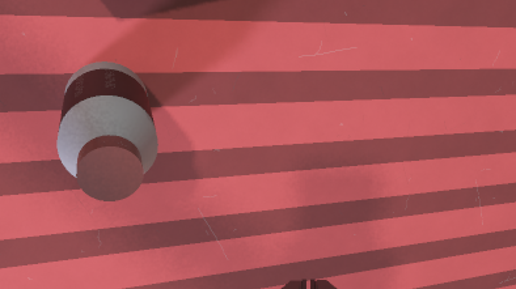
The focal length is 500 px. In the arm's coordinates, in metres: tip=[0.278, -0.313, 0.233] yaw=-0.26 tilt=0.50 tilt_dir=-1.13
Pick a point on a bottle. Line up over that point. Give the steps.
Bottle: at (106, 131)
Where the gripper would land: (201, 82)
Gap right in the image ≈ -0.059 m
Gap up in the image ≈ 0.013 m (measured in the arm's xy plane; from this camera angle, the point appears below the landing spot)
Image right, in the arm's axes = (cos(yaw), sin(yaw)) = (cos(-0.26), sin(-0.26)) = (0.966, -0.257)
Image up, in the arm's axes = (-sin(yaw), cos(yaw)) = (0.257, 0.966)
Move = gap right · image right + gap up · image up = -0.059 · (0.966, -0.257) + 0.013 · (0.257, 0.966) = (-0.054, 0.028) m
New position = tip + move = (0.278, -0.313) + (-0.054, 0.028) = (0.224, -0.285) m
Length of the move = √((-0.054)² + 0.028²) = 0.061 m
Lined up before the move (within 0.02 m)? 0.061 ≥ 0.02, so no
